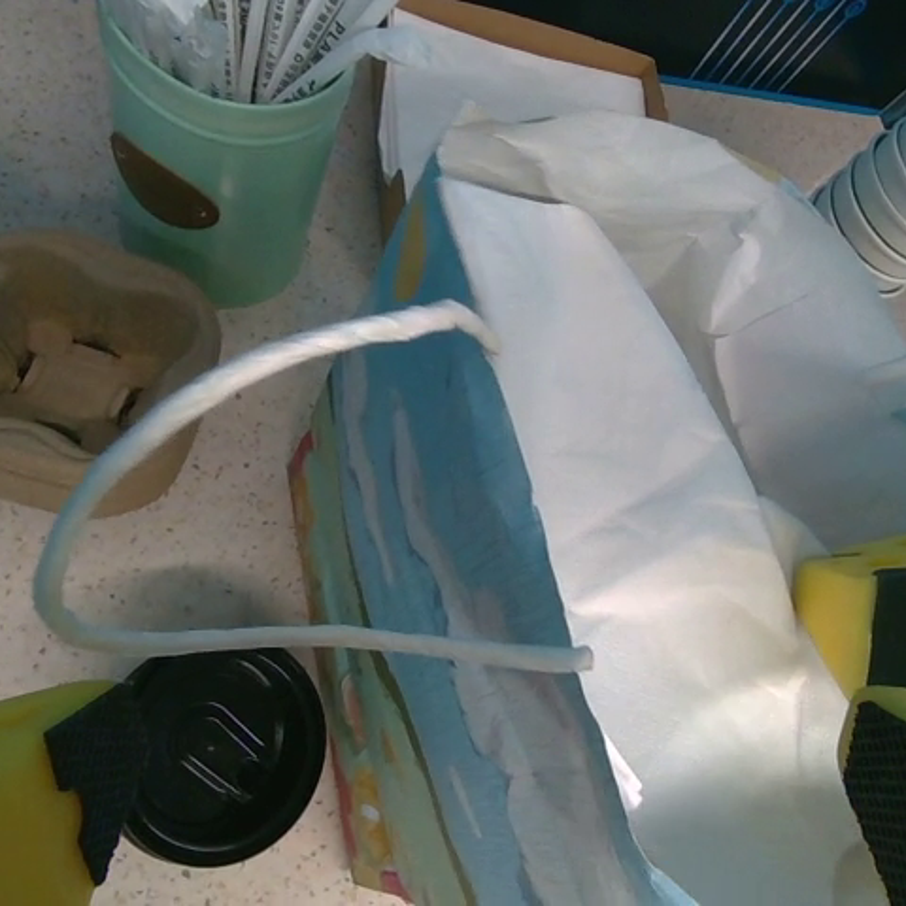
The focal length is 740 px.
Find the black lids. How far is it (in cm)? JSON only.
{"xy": [219, 755], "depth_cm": 31.1}
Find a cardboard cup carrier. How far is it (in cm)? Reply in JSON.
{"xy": [14, 378], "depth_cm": 31.7}
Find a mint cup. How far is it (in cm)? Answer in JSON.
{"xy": [219, 189], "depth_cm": 33.0}
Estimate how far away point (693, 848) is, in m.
0.18
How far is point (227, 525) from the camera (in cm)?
38.4
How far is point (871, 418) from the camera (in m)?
0.23
